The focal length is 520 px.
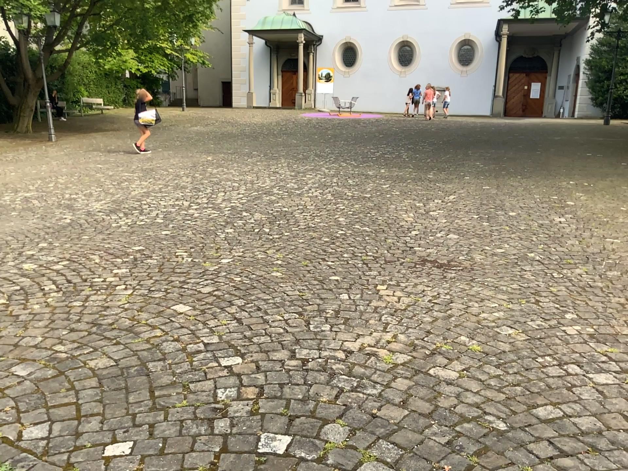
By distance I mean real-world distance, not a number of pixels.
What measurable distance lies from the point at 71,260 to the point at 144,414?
8.00 ft

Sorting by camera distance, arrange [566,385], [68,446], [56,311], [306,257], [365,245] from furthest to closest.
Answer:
[365,245] → [306,257] → [56,311] → [566,385] → [68,446]

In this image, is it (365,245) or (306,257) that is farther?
(365,245)

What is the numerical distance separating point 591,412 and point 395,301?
53.8 inches

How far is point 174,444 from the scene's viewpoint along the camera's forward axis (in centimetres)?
168

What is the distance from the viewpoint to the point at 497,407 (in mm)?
1969

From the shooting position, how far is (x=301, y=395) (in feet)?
6.64

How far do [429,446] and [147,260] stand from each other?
285 cm

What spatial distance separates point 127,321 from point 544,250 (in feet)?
11.6

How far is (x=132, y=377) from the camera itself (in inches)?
83.9

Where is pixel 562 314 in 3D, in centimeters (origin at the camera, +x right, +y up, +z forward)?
(146, -45, 302)

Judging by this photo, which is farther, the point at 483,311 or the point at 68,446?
the point at 483,311

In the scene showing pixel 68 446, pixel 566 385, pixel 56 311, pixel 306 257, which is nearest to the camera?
pixel 68 446

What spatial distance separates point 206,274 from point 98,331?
1.12 meters

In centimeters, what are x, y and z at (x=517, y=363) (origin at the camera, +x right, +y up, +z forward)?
(94, -57, 236)

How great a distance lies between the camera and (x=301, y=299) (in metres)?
3.19

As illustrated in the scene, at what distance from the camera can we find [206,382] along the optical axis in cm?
210

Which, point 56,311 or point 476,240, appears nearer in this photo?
point 56,311

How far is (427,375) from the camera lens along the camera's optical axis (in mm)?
2227

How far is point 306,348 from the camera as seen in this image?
2.46 m

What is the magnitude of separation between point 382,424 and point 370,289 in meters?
1.61

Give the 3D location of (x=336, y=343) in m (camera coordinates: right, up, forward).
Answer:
(0.13, -0.52, 2.53)

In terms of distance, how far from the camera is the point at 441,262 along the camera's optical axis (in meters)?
4.13
